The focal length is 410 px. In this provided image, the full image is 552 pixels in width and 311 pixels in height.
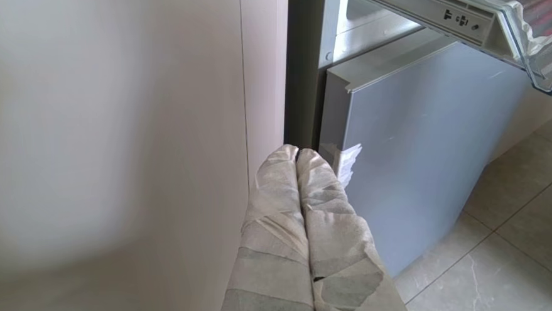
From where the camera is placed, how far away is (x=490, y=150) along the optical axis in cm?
101.8

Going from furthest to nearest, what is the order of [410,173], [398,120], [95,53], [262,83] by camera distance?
1. [410,173]
2. [398,120]
3. [262,83]
4. [95,53]

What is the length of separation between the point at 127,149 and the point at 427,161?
56.4 cm

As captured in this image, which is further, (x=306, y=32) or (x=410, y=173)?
(x=410, y=173)

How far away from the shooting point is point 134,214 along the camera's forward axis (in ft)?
1.656

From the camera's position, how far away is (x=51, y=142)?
1.261 feet

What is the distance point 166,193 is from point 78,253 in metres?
0.127

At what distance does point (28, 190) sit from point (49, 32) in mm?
161

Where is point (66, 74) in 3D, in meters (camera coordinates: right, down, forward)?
(-0.184, -0.071, 0.358)

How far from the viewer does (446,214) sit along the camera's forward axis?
109.9cm

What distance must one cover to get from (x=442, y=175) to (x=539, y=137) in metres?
0.931

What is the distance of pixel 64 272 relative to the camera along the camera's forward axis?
1.606 ft

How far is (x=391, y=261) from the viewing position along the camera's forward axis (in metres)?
1.017

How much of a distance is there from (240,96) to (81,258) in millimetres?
279

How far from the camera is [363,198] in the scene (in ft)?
2.306

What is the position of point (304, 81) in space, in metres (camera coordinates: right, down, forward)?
(0.035, -0.099, 0.570)

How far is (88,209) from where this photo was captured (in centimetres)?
45.7

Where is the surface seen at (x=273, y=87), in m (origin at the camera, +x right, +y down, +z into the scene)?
(-0.006, -0.088, 0.540)

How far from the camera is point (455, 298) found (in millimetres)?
1131

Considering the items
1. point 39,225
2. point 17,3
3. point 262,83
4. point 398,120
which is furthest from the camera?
point 398,120

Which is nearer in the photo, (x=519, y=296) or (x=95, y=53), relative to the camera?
(x=95, y=53)

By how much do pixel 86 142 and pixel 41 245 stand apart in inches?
5.54

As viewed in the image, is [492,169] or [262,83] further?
[492,169]
